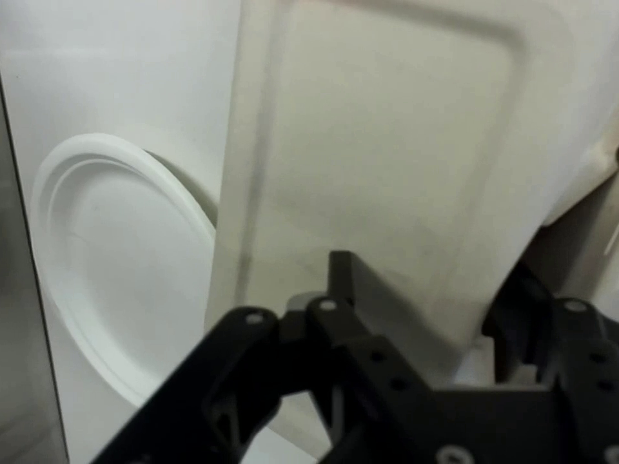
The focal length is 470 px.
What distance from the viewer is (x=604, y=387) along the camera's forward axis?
3.31 inches

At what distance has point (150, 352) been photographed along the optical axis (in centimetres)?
38.2

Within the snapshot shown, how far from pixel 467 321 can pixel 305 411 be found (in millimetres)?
84

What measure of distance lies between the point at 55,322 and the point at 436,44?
0.469m

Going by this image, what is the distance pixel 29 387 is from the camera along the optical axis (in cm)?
50.3

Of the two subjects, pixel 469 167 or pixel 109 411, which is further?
pixel 109 411

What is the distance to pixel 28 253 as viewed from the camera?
1.479 ft

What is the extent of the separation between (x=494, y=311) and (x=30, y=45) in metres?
0.363

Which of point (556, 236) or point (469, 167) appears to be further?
point (556, 236)

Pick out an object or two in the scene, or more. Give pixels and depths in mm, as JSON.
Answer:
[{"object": "white oval plate", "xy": [124, 251], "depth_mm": 363}]

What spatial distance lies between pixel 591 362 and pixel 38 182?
1.261 ft

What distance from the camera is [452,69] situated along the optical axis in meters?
0.122

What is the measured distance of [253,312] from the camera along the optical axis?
4.71 inches

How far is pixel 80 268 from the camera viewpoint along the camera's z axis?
40.2cm

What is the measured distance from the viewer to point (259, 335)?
4.38 inches

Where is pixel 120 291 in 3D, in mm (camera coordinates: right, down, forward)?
(-148, 47, 381)

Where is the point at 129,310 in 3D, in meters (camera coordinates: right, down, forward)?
(-0.141, 0.062, 0.381)

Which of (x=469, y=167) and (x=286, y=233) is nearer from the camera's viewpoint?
(x=469, y=167)
